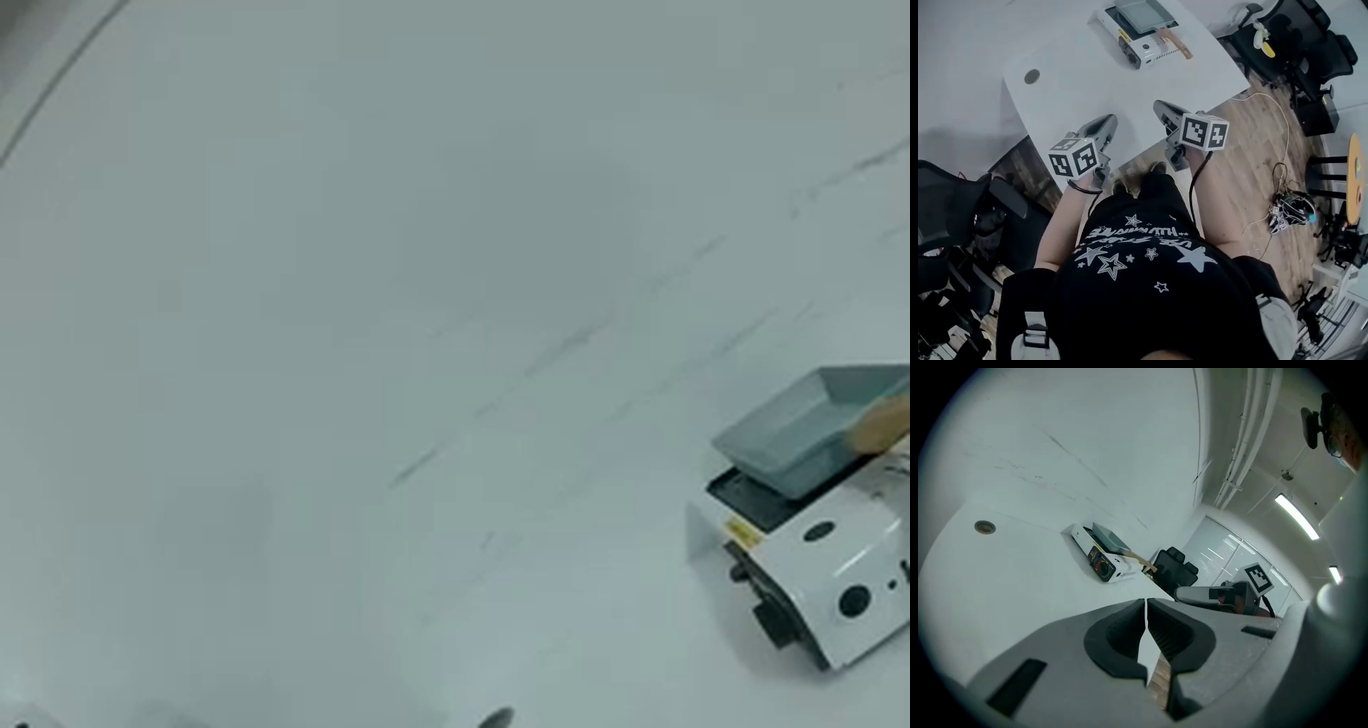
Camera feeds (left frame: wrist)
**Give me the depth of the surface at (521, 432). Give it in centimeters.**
60.5 centimeters

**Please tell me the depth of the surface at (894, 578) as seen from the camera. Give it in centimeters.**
19.1 centimeters

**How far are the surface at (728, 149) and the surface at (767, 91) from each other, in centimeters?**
11.4 centimeters

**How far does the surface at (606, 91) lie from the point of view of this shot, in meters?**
0.626 meters

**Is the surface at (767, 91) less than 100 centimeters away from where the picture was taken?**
yes

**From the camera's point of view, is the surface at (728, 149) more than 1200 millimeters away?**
no

